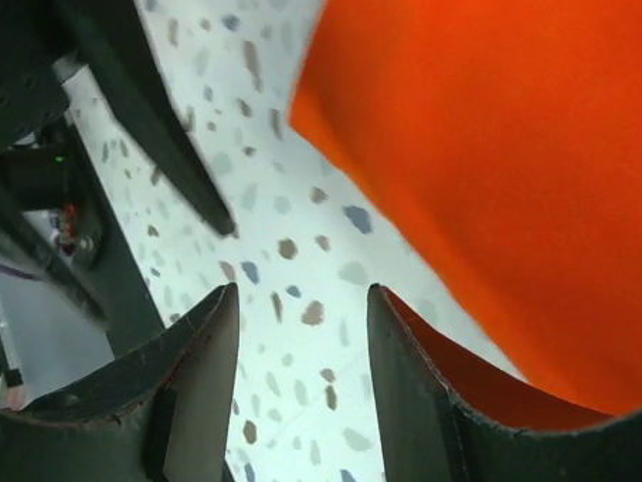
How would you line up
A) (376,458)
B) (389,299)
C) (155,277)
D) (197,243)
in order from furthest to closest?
(155,277) → (197,243) → (376,458) → (389,299)

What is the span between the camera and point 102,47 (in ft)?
0.476

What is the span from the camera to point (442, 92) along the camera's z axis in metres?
0.193

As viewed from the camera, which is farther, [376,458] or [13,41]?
[376,458]

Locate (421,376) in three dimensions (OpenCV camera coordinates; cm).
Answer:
(1.6, 2.1, 8.8)

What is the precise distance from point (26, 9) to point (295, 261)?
18.6 cm

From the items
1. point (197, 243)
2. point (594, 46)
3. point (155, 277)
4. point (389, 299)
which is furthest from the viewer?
point (155, 277)

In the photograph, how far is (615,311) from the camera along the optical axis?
16.9cm

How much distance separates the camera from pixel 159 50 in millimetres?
396

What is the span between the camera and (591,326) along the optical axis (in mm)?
175

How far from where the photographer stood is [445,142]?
195 millimetres

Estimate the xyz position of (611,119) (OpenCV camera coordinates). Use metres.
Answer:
(0.082, -0.034, 0.158)

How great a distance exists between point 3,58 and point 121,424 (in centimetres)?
14.9

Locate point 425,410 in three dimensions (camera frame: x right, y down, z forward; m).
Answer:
(0.015, 0.024, 0.081)

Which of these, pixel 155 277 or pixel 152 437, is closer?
pixel 152 437

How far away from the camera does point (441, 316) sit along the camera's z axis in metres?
0.241

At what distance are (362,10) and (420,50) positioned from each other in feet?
0.109

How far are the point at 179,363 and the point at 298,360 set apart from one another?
0.776 ft

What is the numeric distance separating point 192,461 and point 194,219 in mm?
312

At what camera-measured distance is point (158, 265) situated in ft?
1.462

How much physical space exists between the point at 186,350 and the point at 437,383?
0.043m

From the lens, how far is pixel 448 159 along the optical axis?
0.196 metres

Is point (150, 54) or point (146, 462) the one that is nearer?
point (146, 462)
